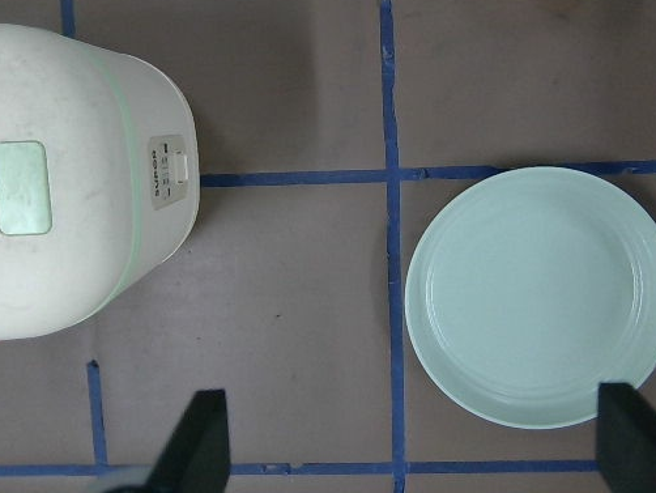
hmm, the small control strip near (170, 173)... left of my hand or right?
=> Left.
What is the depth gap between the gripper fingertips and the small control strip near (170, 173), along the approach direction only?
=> Roughly 8.6 inches.
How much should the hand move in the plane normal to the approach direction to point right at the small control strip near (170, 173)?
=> 5.2 inches left, then 1.7 inches up.
